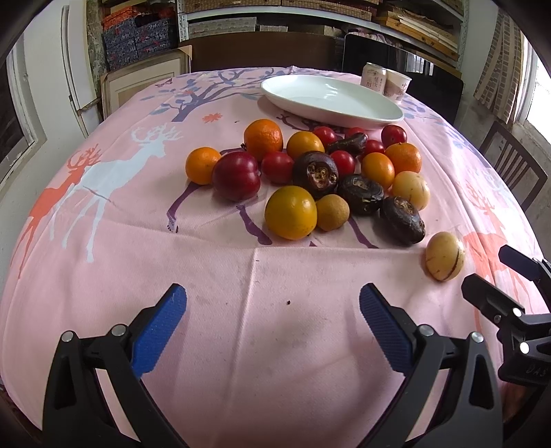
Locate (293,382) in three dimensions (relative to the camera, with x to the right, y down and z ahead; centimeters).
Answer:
(1.1, 8.6, 9.5)

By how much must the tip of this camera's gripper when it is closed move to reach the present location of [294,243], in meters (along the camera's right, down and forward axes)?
(0.016, -0.023, 0.024)

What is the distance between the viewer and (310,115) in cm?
25.2

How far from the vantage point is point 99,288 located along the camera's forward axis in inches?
4.67

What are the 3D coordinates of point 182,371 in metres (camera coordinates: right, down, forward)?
(-0.053, 0.084, 0.094)

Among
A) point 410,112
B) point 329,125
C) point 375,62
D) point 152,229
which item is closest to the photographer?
point 152,229

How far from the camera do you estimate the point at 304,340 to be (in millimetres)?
111

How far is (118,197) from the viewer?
17.7cm

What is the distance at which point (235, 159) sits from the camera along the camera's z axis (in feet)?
0.521

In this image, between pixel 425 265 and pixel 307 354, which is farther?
pixel 425 265

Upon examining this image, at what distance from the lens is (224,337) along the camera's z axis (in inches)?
4.35

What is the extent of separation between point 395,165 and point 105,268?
29.0 cm

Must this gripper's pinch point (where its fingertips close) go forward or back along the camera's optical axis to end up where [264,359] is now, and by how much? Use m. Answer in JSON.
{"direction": "back", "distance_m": 0.027}

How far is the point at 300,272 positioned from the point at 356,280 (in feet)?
0.131

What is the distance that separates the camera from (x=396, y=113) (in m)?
0.290

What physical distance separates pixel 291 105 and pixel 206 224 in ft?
0.650

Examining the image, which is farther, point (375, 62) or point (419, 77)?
point (375, 62)

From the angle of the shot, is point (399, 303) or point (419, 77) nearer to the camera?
point (399, 303)

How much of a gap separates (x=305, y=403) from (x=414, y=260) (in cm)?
13.3

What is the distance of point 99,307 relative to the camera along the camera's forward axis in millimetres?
110

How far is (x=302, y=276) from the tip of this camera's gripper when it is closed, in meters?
0.022

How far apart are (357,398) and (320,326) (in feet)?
0.177

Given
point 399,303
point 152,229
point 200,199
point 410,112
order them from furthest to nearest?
point 410,112 → point 200,199 → point 152,229 → point 399,303

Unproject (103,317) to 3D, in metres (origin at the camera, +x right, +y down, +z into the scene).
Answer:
(-0.121, 0.065, 0.106)

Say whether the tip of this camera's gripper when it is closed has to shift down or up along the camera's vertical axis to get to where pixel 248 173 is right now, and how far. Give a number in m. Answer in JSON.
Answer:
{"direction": "up", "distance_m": 0.077}

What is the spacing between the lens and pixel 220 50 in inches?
33.53

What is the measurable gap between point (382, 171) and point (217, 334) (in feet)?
0.627
